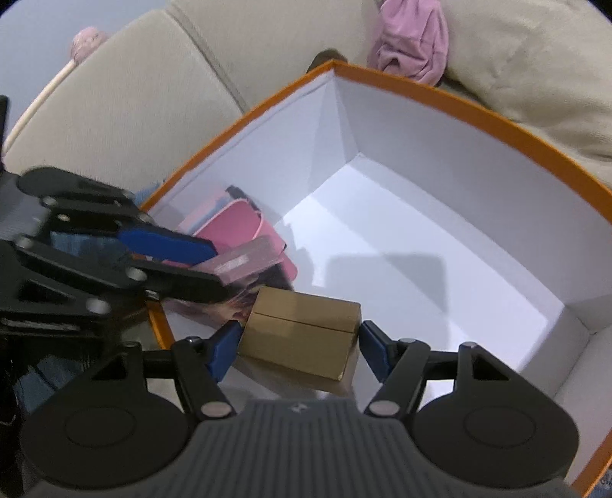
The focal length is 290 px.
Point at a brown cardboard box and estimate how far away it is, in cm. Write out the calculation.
Pixel: (302, 332)
Opposite edges: (249, 317), (355, 344)
Span in pixels = sqrt((355 - 249)^2 + (344 - 317)^2) = 109 px
True span ≈ 5.2 cm
Distance from the camera = focal length * true span / span in pixels = 290 * 5.2 / 109 = 13.8 cm
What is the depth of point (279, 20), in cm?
29.6
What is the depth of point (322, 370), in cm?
11.9
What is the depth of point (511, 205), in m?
0.16
